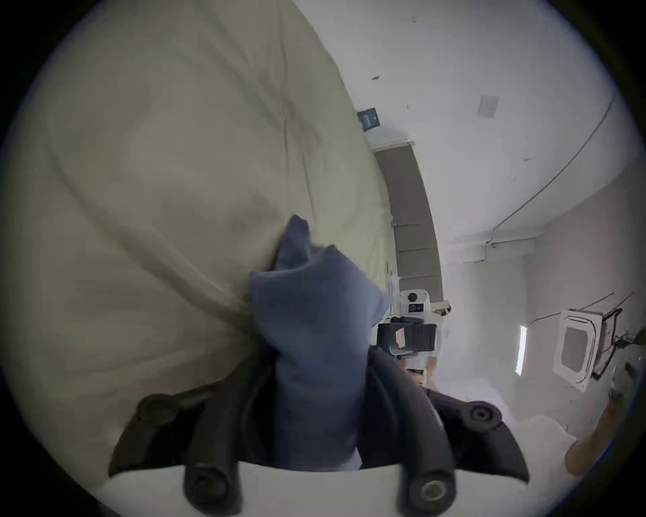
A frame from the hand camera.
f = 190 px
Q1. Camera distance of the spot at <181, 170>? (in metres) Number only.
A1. 0.066

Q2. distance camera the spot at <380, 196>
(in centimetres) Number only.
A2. 87.2

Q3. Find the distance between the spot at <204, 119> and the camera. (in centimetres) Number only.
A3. 7.3

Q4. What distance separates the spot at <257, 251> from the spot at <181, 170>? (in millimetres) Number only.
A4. 66

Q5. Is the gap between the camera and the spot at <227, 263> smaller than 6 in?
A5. yes

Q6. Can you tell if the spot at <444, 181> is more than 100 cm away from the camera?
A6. yes

